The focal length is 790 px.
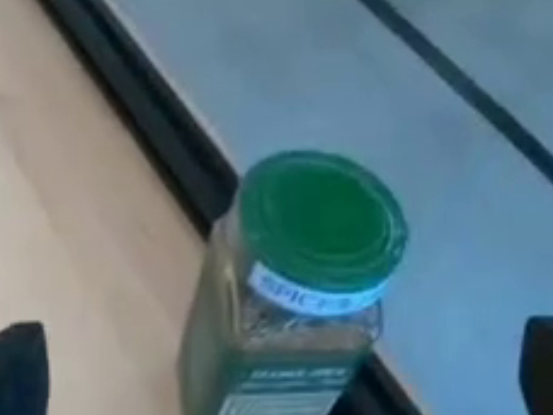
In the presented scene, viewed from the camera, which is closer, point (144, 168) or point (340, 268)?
point (340, 268)

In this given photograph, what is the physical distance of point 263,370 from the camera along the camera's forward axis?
0.22 m

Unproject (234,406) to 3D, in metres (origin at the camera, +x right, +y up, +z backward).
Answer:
(-0.013, -0.058, -0.231)

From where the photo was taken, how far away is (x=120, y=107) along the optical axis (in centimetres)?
35.5

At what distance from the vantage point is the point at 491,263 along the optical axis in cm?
139.3

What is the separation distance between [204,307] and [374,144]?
1328 mm

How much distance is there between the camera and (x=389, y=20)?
1826mm

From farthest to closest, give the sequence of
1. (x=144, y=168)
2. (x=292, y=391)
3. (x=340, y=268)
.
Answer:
(x=144, y=168) → (x=292, y=391) → (x=340, y=268)

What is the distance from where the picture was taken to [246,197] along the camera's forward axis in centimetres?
19.7

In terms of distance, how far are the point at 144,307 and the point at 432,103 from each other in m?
1.43

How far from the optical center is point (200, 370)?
9.48 inches

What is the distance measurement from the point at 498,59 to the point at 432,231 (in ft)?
1.87

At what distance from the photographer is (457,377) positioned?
1223 mm

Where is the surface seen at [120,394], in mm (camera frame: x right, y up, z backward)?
(-54, -64, -267)

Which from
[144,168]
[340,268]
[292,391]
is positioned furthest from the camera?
[144,168]

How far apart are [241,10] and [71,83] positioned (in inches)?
56.41

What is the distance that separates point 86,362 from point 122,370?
1.3cm

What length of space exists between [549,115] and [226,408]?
1.59 m

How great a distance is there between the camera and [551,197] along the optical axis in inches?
60.40

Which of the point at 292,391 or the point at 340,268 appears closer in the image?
the point at 340,268

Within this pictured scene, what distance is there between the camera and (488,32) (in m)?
1.87

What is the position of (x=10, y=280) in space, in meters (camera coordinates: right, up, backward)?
(-0.099, -0.027, -0.285)
